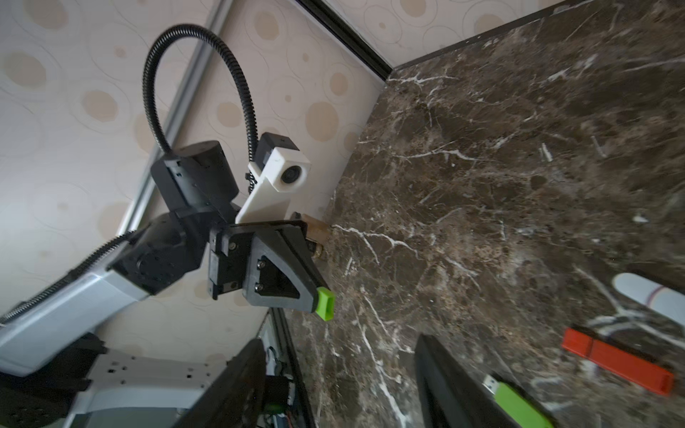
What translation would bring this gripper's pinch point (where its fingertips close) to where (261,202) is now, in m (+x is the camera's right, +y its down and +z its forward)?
(-0.076, -0.060, 0.131)

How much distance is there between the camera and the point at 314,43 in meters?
0.643

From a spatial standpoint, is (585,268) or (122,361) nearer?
(585,268)

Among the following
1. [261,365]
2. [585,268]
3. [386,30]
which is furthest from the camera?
[386,30]

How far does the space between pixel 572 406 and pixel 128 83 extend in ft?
2.718

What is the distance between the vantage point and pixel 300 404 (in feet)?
1.558

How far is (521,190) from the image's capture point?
284 mm

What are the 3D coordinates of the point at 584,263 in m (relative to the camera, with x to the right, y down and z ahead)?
(0.221, 0.043, 0.218)

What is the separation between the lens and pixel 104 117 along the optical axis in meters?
0.514

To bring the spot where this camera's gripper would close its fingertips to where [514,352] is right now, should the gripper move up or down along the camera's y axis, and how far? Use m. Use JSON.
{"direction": "down", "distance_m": 0.078}

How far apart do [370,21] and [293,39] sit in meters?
0.200

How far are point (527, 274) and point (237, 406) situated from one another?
0.943ft

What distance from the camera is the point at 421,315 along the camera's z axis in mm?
333

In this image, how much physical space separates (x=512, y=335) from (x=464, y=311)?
0.052 meters

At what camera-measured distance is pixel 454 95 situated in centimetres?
43.0

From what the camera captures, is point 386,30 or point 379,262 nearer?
point 379,262

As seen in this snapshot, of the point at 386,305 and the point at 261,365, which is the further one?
the point at 386,305

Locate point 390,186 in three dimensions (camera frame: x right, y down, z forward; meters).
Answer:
(0.100, -0.050, 0.490)

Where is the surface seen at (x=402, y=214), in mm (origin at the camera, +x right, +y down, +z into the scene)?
(109, 3, 435)

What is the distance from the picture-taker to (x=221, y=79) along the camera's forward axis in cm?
57.9

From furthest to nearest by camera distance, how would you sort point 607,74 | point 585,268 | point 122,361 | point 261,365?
point 122,361 → point 607,74 → point 585,268 → point 261,365

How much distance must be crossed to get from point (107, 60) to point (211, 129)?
21.4 centimetres

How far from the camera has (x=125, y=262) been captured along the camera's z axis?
0.252 metres

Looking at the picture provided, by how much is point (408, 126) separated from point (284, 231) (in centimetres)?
39.1

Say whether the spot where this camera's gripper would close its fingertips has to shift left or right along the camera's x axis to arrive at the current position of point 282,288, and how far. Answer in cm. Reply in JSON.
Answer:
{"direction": "left", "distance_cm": 5.9}

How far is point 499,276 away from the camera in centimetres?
27.1

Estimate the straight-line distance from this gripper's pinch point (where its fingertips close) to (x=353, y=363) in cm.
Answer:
36.2
